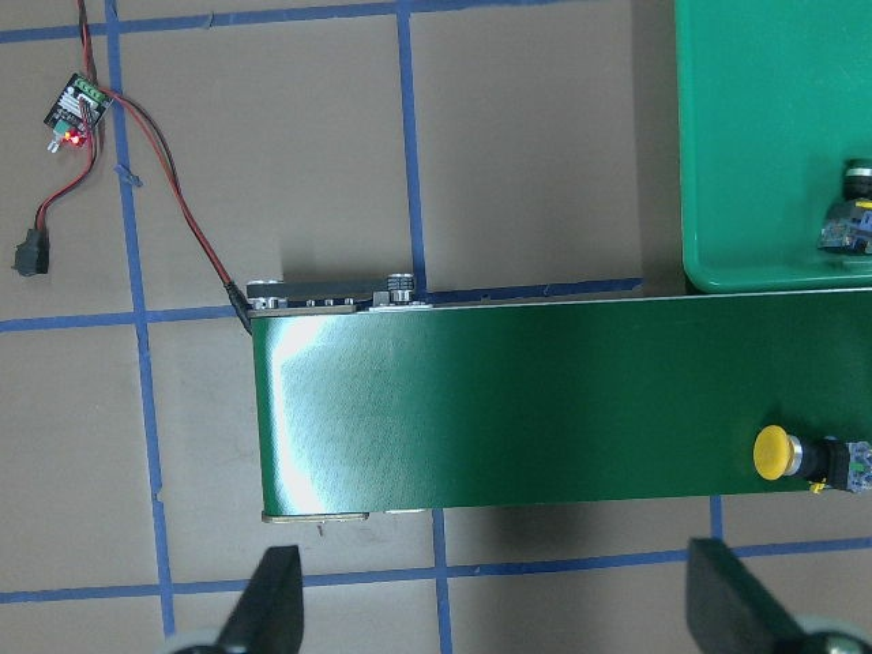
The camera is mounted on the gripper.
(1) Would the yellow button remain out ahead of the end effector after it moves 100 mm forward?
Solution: yes
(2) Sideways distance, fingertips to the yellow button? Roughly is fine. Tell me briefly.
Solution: For the yellow button: 221 mm right.
